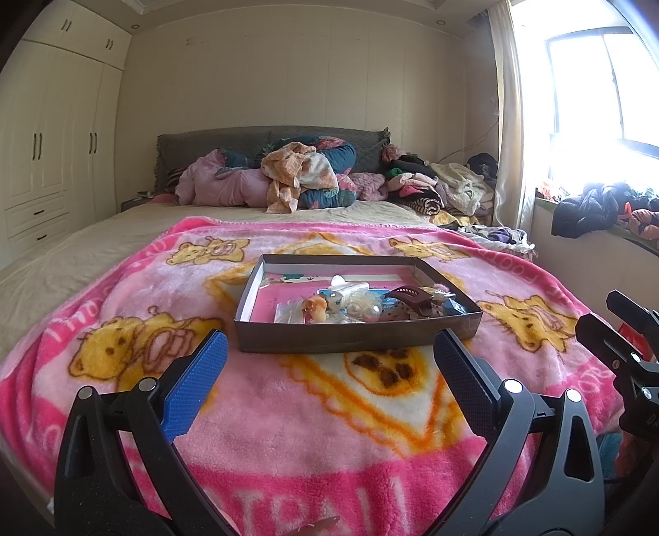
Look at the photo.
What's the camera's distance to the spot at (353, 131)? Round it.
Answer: 210 centimetres
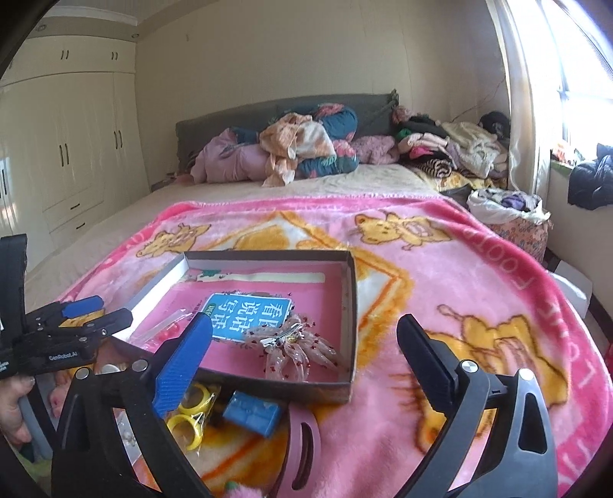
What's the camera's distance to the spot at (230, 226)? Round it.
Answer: 59 centimetres
